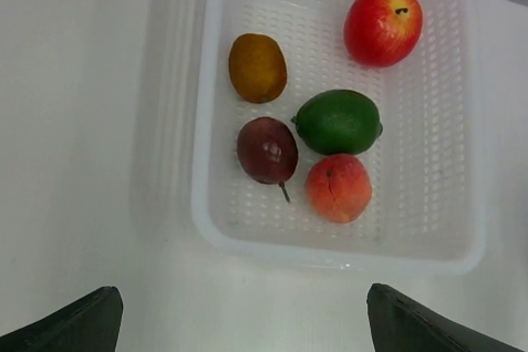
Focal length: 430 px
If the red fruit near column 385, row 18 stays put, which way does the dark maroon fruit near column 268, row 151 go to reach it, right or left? right
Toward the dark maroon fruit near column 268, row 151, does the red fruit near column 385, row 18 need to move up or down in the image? down
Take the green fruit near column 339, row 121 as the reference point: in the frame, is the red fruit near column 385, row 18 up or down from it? up
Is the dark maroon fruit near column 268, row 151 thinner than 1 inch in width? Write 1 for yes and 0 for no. 0
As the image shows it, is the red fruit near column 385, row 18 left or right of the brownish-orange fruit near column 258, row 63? right
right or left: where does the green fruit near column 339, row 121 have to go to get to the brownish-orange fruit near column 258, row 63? left
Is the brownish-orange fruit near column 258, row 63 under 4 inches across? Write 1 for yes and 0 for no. 1
